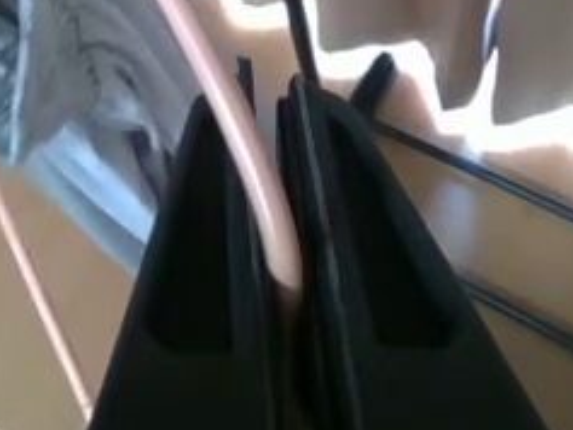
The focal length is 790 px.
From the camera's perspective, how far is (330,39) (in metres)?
1.174

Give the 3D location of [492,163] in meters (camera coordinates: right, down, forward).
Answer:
(0.286, -0.075, 1.134)

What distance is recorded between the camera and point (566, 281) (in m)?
1.073

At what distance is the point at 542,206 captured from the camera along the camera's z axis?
1.104 metres

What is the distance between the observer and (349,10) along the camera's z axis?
3.517ft

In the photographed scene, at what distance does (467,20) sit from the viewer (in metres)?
1.008

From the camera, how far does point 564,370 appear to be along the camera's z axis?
3.425 ft

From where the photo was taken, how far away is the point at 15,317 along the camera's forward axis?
1.189m

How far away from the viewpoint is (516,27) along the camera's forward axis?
0.982 meters

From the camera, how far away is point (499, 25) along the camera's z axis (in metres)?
0.988
